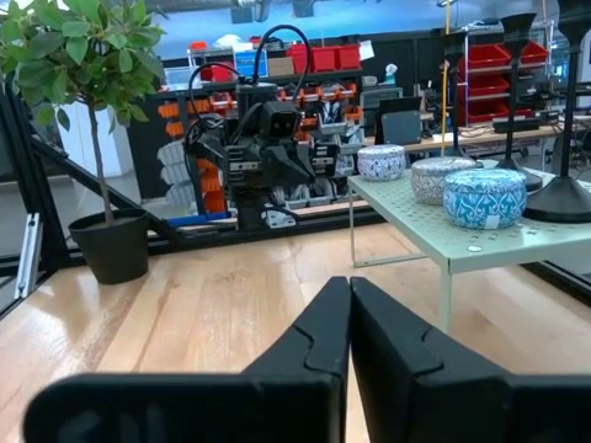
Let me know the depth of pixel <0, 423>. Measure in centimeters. 36.0 centimeters
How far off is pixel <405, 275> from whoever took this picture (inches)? 21.7 inches
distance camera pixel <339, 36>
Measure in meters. 4.561 meters
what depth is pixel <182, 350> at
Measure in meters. 0.439 meters
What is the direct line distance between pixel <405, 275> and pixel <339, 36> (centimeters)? 458.7 centimeters
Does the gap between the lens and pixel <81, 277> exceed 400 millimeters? Yes
